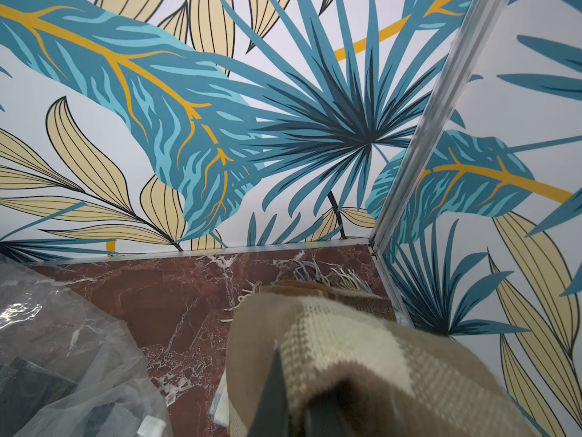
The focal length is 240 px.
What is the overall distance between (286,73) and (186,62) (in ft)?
0.499

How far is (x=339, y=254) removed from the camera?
643 mm

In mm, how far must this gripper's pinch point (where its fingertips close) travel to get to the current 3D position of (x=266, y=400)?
31

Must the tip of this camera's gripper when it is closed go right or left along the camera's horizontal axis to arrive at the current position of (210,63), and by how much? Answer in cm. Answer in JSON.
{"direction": "left", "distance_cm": 12.4}

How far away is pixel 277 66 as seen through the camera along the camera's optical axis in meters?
0.388

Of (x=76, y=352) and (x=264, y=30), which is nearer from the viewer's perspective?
(x=264, y=30)

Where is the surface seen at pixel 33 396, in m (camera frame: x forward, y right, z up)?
(0.400, -0.413, -0.266)

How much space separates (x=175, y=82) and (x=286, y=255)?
1.355 feet

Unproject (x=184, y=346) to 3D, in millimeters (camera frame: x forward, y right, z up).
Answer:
(472, -203, -226)

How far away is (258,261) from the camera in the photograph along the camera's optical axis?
609mm

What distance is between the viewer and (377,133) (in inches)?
19.42

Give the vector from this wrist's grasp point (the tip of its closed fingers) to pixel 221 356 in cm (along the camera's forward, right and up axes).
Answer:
(37.0, -13.3, -19.2)

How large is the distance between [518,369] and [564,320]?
10.4 centimetres

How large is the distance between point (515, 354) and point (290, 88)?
0.509 meters

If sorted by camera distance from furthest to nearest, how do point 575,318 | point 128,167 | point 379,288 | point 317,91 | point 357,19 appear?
point 379,288
point 128,167
point 317,91
point 357,19
point 575,318

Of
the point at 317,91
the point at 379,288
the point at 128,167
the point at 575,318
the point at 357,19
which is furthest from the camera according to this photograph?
the point at 379,288

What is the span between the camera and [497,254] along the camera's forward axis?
36.9cm

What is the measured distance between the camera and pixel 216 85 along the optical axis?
15.51 inches

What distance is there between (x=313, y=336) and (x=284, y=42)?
15.94 inches

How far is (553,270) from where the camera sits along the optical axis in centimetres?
29.9

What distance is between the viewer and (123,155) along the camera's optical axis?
1.471 feet

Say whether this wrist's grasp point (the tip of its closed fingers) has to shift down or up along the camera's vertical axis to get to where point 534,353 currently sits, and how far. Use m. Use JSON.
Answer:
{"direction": "down", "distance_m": 0.118}

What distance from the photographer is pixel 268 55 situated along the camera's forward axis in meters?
0.376

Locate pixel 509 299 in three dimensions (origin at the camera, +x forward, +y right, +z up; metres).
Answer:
(0.355, 0.318, -0.110)

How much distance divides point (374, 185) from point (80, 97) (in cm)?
57.3

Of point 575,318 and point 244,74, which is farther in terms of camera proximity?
point 244,74
